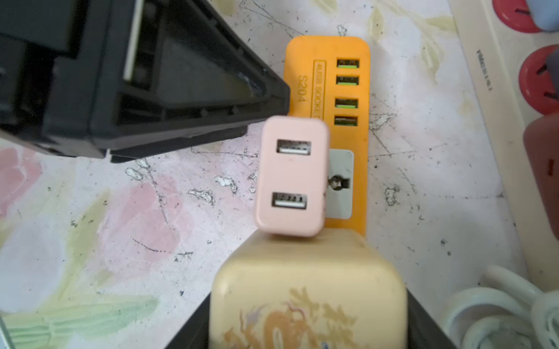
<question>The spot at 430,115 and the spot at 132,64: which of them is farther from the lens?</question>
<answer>the spot at 430,115</answer>
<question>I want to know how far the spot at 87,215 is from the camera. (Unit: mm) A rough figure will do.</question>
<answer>206 millimeters</answer>
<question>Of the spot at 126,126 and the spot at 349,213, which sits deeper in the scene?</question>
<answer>the spot at 349,213</answer>
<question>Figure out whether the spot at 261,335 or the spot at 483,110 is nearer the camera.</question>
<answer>the spot at 261,335</answer>
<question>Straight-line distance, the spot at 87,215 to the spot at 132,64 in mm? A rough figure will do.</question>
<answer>166 millimeters</answer>
